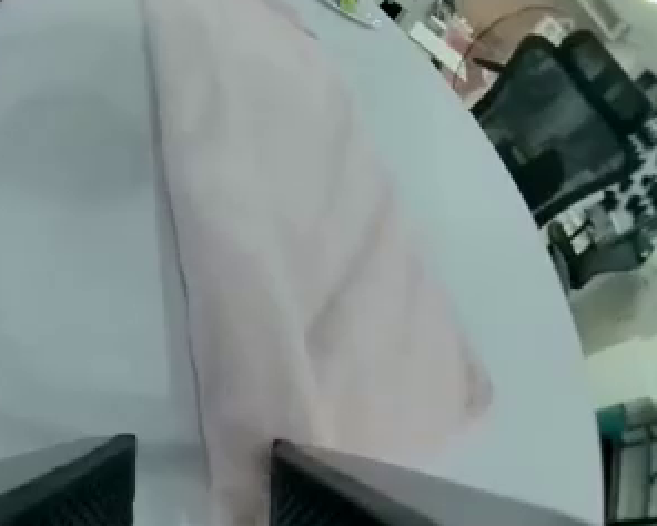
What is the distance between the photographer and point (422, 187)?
32.8 cm

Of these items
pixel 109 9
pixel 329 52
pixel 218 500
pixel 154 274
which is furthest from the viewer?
pixel 329 52

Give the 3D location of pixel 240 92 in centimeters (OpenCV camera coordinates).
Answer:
(-6.1, -13.6, 24.3)

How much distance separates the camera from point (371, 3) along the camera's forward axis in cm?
70.6

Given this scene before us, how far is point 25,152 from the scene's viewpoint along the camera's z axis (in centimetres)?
12.2

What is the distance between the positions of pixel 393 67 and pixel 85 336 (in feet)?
1.76

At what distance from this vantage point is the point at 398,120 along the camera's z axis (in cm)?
38.0

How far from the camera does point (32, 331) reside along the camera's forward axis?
94mm

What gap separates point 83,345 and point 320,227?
0.15 metres

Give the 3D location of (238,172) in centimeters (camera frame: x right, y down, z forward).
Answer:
(-5.3, -5.7, 19.9)

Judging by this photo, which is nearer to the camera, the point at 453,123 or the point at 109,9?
the point at 109,9

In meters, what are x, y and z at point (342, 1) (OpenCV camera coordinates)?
(0.055, -0.434, 0.506)

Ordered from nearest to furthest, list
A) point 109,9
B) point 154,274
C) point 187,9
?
point 154,274
point 109,9
point 187,9

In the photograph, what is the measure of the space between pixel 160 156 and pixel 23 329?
12.3cm

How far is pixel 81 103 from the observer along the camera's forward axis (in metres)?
0.16

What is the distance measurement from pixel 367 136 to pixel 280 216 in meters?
0.16

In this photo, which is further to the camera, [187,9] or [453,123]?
[453,123]

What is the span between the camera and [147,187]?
157 mm

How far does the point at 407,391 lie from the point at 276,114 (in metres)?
0.21

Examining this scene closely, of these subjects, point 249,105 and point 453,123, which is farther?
point 453,123

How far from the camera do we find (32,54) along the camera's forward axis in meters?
0.15

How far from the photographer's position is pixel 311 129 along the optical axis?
26.8cm

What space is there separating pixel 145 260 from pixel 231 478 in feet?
0.34
